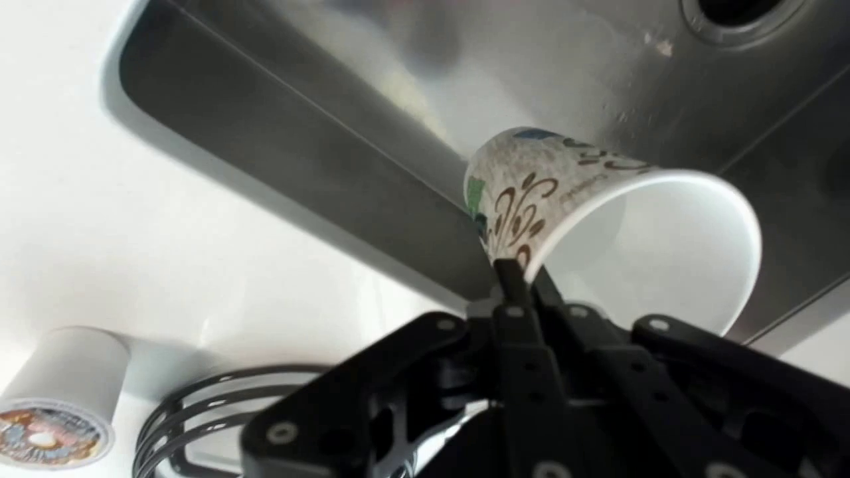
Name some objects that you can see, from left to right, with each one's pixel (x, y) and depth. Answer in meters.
- white coffee pod: [56, 413]; 0.192 m
- black wire rack: [165, 435]; 0.250 m
- stainless steel sink: [367, 115]; 0.366 m

